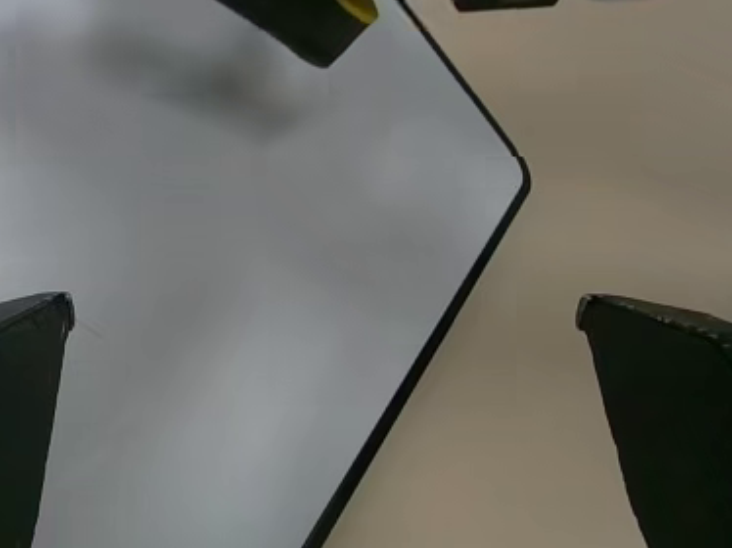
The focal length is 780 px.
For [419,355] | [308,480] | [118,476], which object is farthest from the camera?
[419,355]

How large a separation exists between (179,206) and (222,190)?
0.02 meters

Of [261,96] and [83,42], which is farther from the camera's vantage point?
[261,96]

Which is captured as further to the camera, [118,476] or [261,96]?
[261,96]

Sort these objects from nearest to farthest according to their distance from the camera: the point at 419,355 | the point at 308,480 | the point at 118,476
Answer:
1. the point at 118,476
2. the point at 308,480
3. the point at 419,355

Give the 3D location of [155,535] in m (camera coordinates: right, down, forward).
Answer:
(-0.049, 0.061, 0.175)

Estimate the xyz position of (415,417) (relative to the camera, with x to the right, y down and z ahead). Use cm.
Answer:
(1.4, 4.3, 23.8)

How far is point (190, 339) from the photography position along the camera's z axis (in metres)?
0.20

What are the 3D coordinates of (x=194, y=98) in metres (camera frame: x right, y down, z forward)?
(-0.052, -0.053, 0.230)

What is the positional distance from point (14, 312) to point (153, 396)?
0.11 meters

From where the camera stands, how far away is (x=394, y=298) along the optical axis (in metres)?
0.26

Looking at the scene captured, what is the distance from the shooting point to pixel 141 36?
0.22 meters

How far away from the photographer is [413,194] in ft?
0.95

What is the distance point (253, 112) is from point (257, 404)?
95 mm

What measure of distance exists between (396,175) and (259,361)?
10.5cm

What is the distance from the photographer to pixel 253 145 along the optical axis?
0.790 ft

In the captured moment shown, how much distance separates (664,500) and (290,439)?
13.5cm

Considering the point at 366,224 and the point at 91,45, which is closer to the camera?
the point at 91,45

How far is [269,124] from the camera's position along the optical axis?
0.817 feet

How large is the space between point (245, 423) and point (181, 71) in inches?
4.25

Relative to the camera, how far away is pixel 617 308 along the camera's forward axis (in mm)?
100

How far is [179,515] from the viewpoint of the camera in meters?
0.18

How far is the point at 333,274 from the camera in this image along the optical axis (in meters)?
0.25
